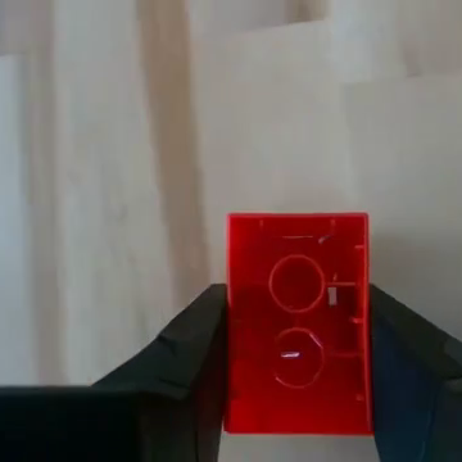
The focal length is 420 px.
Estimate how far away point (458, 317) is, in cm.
10.8
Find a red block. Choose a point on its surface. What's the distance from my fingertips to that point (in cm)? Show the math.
Where the fingertips would meet: pixel (292, 307), depth ≈ 11.0 cm
Red block: pixel (298, 254), depth ≈ 9.0 cm
Forward = object depth - fingertip depth = 9.0 - 11.0 = -2.0 cm
Right of the fingertips ≈ -0.1 cm
Down from the fingertips ≈ -1.5 cm
Straight-line distance = √(forward² + right² + down²) = √((-2.0)² + (-0.1)² + (-1.5)²) = 2.5 cm
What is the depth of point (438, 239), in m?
0.11
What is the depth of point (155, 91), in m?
0.12
